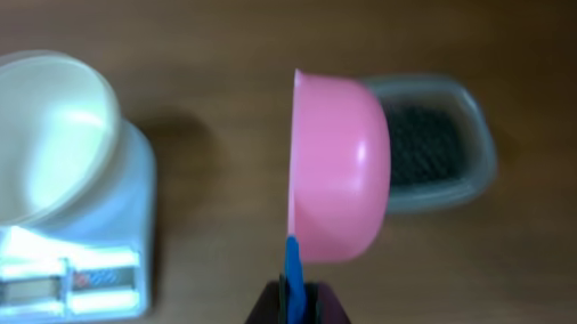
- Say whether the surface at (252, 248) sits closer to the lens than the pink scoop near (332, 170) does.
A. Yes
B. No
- B. No
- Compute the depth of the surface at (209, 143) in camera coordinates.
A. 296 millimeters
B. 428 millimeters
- B. 428 millimeters
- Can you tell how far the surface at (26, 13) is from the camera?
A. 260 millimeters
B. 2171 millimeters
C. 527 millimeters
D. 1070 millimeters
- C. 527 millimeters
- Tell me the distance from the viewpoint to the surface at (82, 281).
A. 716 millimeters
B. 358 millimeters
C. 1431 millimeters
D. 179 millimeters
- B. 358 millimeters
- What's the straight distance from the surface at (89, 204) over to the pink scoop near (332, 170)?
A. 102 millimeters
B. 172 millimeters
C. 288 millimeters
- C. 288 millimeters
